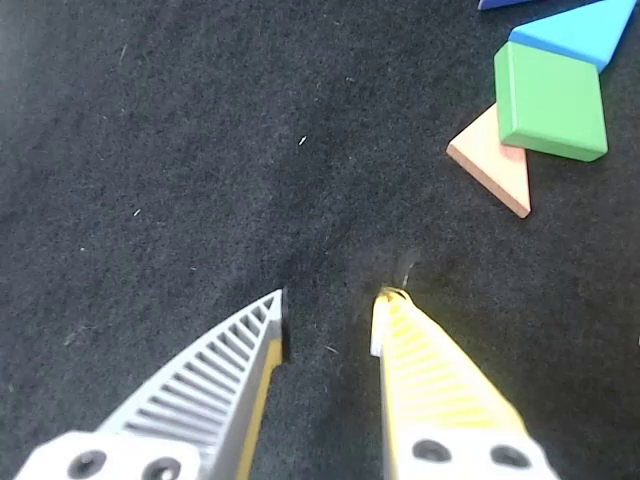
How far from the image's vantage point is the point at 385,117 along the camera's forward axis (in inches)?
6.45

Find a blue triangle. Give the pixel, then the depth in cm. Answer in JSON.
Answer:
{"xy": [581, 30], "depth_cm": 15.4}

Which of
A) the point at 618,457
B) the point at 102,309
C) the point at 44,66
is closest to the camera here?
the point at 618,457

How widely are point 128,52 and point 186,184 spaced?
0.064 meters

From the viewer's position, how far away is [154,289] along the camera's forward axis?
0.159 metres

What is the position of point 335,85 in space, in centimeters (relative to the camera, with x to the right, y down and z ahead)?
(1.0, -5.5, 16.9)

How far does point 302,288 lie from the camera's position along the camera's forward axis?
6.00 inches

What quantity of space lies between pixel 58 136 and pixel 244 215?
0.083m

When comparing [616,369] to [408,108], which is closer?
[616,369]

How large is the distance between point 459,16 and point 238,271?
12.5 cm

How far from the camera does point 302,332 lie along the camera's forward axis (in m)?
0.149

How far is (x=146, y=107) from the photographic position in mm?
177

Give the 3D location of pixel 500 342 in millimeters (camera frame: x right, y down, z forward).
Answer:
(59, 33, 141)

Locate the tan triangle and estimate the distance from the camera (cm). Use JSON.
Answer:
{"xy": [496, 164], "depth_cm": 14.7}

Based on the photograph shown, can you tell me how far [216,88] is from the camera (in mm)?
175

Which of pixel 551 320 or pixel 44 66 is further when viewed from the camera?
pixel 44 66

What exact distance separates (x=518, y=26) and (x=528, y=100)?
43 millimetres

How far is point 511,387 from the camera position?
137 millimetres

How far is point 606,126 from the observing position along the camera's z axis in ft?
0.503
